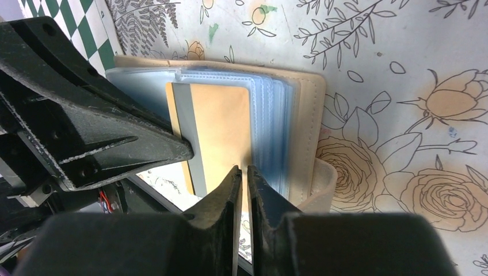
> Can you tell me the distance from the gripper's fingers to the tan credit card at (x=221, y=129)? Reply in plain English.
About 2.9 cm from the tan credit card at (x=221, y=129).
